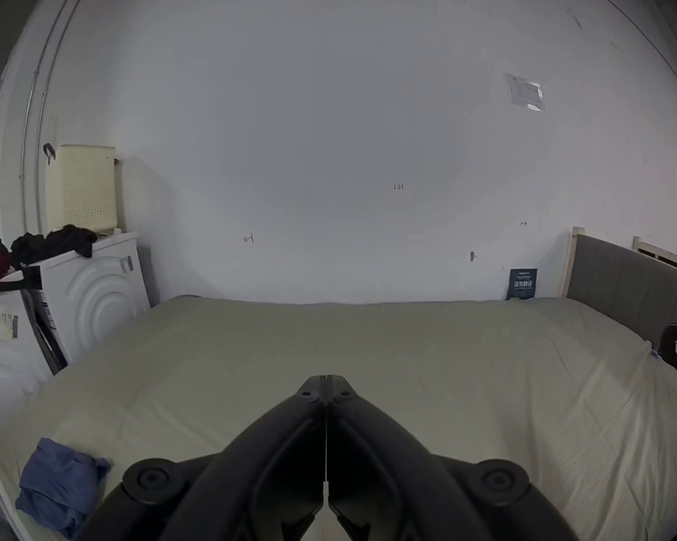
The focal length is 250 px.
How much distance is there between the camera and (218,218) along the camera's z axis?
3.339ft

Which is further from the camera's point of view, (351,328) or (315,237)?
(315,237)

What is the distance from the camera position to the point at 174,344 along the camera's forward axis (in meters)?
0.652

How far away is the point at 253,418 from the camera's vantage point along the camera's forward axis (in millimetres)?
423

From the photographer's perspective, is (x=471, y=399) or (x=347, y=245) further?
(x=347, y=245)

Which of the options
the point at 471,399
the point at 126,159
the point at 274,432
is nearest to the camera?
the point at 274,432

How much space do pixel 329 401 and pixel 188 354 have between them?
0.710 meters

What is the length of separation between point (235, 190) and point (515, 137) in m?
1.265

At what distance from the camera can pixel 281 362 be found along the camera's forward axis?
617 mm

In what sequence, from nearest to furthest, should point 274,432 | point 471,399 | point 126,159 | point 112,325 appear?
point 274,432 < point 471,399 < point 112,325 < point 126,159

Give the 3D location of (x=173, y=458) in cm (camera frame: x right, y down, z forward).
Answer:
(-29.4, 34.4, 29.5)

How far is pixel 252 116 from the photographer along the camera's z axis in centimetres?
87.9

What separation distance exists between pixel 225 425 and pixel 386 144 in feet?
3.370

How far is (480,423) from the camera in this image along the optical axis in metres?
0.383

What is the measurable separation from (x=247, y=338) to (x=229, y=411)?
12.15 inches

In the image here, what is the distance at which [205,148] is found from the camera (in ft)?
3.047

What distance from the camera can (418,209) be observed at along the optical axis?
3.113 ft

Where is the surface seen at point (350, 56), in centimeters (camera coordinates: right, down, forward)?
(6.0, -88.3, 77.8)

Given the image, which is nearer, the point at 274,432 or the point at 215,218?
the point at 274,432

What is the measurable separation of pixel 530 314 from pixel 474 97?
36.24 inches

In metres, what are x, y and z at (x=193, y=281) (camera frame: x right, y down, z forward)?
(-0.729, 0.055, 1.115)

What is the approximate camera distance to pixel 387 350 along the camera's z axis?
667 mm

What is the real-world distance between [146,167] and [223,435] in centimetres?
130.6
